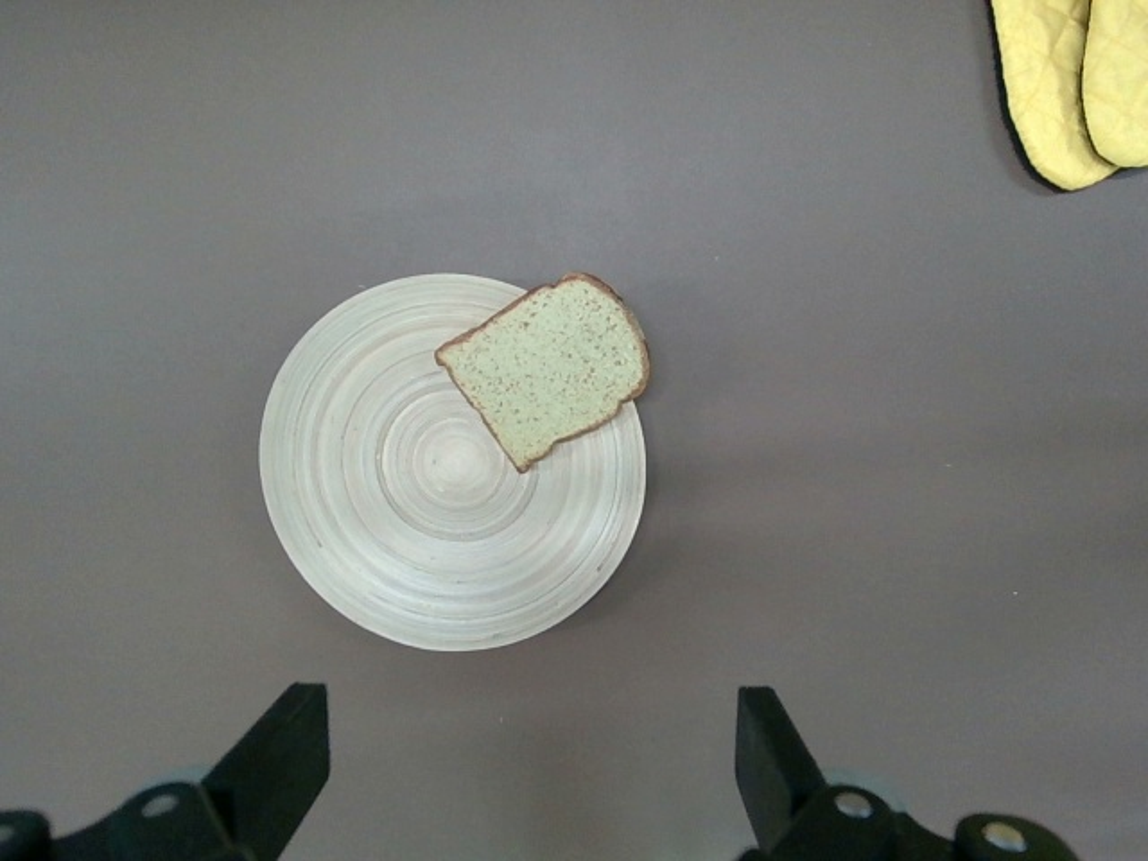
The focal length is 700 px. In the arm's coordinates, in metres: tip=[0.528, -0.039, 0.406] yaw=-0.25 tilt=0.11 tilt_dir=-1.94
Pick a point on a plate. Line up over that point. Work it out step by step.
Plate: pixel (404, 515)
Spot straight below the gripper: (572, 426)
Error right in the image ≈ -0.141 m
Error up in the image ≈ -0.079 m
Image right, in the arm's axes = (cos(yaw), sin(yaw)) = (cos(-0.25), sin(-0.25)) = (0.969, -0.247)
Image up, in the arm's axes = (-sin(yaw), cos(yaw)) = (0.247, 0.969)
Move = error right × image right + error up × image up = -0.141 × (0.969, -0.247) + (-0.079) × (0.247, 0.969) = (-0.156, -0.042) m
New position = tip + move = (0.528, -0.039) + (-0.156, -0.042) = (0.372, -0.081) m
Distance to move = √((-0.156)² + (-0.042)²) = 0.162 m
Lined up to begin with (within 0.02 m)? 0.162 ≥ 0.02, so no
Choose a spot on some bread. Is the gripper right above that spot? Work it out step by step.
Bread: pixel (556, 363)
Spot straight below the gripper: (572, 426)
Error right in the image ≈ -0.010 m
Error up in the image ≈ 0.048 m
Image right, in the arm's axes = (cos(yaw), sin(yaw)) = (cos(-0.25), sin(-0.25)) = (0.969, -0.247)
Image up, in the arm's axes = (-sin(yaw), cos(yaw)) = (0.247, 0.969)
Move = error right × image right + error up × image up = -0.010 × (0.969, -0.247) + 0.048 × (0.247, 0.969) = (0.002, 0.049) m
New position = tip + move = (0.528, -0.039) + (0.002, 0.049) = (0.530, 0.010) m
Distance to move = √(0.002² + 0.049²) = 0.049 m
Lined up (within 0.02 m)? 0.049 ≥ 0.02, so no
